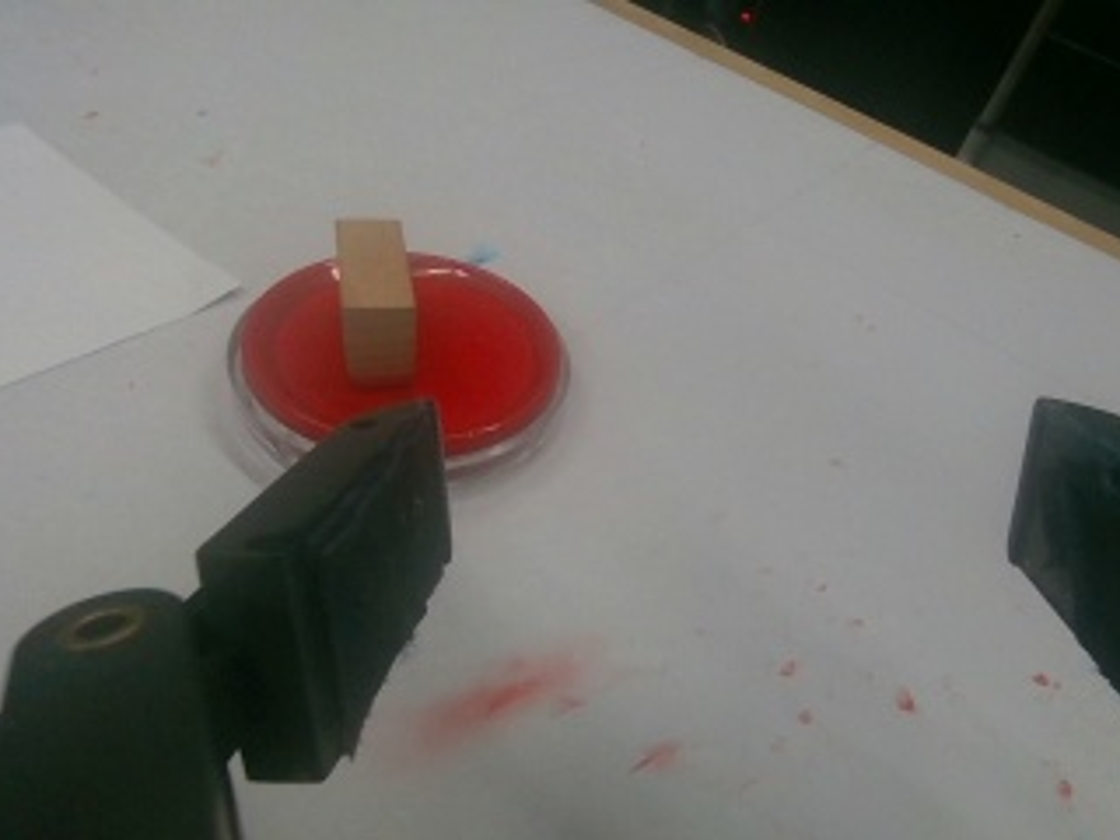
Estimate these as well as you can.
What's the depth to the small tan wooden block at column 379, row 323?
Answer: 16.2cm
Could you tell me the width of the small tan wooden block at column 379, row 323?
Answer: 1.3cm
What's your best estimate of how long the small tan wooden block at column 379, row 323 is?
Answer: 3.8cm
